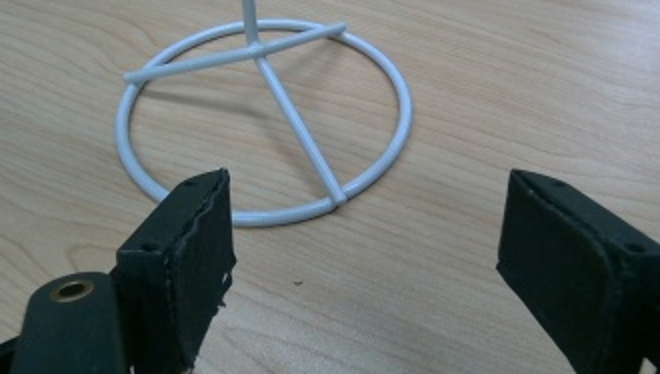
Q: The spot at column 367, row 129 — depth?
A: about 19.8 cm
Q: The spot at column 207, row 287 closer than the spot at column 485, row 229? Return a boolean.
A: true
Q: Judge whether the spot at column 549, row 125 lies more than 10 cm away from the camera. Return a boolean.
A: true
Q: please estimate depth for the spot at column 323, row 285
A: about 15.2 cm
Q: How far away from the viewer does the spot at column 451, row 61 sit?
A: about 23.0 cm
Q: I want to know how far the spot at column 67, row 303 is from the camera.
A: about 6.2 cm
